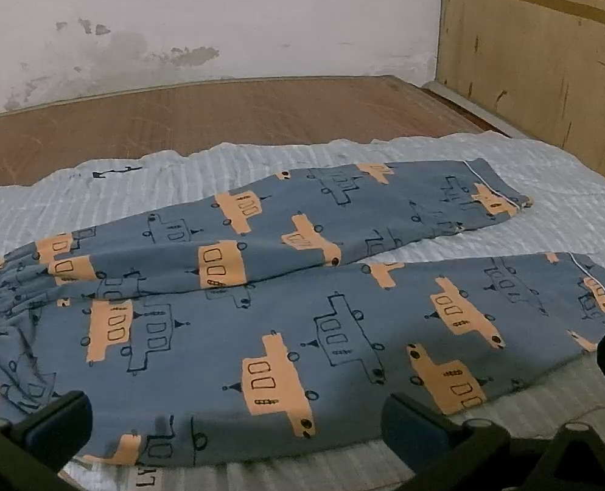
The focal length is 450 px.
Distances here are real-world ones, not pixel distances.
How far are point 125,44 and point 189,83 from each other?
0.236 metres

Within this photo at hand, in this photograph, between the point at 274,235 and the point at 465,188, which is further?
the point at 465,188

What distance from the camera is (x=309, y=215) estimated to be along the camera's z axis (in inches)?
19.31

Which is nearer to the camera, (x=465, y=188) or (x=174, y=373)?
(x=174, y=373)

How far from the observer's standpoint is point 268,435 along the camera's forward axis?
10.62 inches

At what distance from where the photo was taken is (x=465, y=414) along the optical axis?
11.52 inches

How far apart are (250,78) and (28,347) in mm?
1187

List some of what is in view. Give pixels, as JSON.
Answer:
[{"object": "plywood panel", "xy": [599, 48]}]

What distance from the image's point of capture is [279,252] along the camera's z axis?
0.416 meters

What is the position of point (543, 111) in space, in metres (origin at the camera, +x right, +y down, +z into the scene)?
(0.614, -0.344, 0.995)

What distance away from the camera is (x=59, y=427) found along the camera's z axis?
105mm

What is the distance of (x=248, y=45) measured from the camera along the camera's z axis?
130.1 cm

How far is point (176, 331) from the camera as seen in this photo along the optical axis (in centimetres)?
35.3

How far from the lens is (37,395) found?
275 mm

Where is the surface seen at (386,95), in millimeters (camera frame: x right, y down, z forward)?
(240, -418, 1210)

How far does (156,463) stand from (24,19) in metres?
1.368

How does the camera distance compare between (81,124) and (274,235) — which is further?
(81,124)

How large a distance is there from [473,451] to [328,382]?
240 mm
